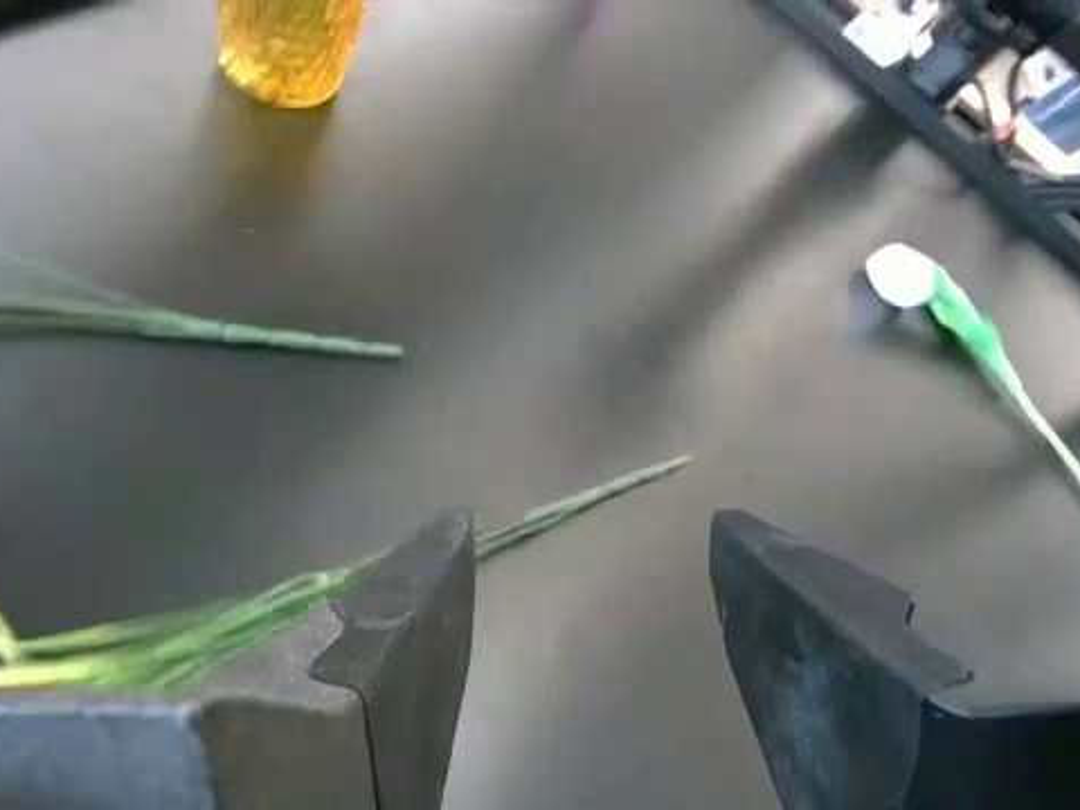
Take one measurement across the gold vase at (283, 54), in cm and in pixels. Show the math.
True size ≈ 6.3 cm
Edges: (219, 54), (352, 54)
Apparent size = 352 − 219 = 133 px
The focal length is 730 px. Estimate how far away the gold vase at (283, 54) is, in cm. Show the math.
Distance from the camera = focal length × true size / apparent size = 730 × 6.3 / 133 = 34.6 cm
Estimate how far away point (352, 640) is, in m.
0.066
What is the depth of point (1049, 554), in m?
0.438
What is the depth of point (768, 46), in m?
0.603
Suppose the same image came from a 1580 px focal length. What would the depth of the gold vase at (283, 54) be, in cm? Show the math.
Distance from the camera = focal length × true size / apparent size = 1580 × 6.3 / 133 = 74.8 cm
